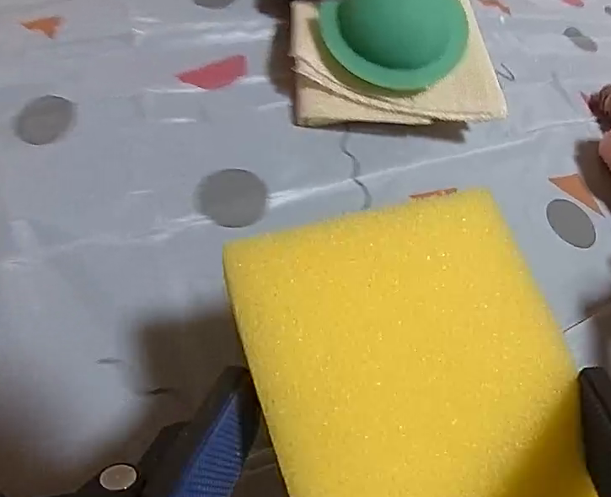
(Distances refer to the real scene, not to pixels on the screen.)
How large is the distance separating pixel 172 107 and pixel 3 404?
150mm

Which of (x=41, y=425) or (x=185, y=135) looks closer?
(x=41, y=425)

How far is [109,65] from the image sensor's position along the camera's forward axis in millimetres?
241

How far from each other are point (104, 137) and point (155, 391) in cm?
11.5

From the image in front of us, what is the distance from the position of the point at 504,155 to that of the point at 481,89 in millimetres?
40

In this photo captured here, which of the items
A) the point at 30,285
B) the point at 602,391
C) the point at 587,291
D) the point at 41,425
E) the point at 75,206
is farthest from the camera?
the point at 587,291

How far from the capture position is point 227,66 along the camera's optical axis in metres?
0.256

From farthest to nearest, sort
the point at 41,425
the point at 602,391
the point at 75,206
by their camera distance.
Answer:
the point at 75,206, the point at 41,425, the point at 602,391

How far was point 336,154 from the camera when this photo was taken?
0.238m

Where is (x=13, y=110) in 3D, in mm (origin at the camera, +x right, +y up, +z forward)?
(-144, 63, 215)

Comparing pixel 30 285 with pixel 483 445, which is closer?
pixel 483 445

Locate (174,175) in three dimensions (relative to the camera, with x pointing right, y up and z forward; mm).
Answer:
(-56, 30, 214)

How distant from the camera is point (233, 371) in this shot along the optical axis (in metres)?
0.115

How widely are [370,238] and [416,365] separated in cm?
3.2

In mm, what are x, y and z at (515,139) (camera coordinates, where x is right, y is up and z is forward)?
(116, 62, 269)

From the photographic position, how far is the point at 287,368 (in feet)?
0.350

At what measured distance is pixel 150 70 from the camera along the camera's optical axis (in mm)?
244

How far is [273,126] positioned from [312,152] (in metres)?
0.023

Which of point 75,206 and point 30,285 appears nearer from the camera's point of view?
point 30,285

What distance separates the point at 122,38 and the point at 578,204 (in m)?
0.265

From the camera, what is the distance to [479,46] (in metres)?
0.255

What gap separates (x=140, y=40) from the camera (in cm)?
25.5

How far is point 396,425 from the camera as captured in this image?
100mm
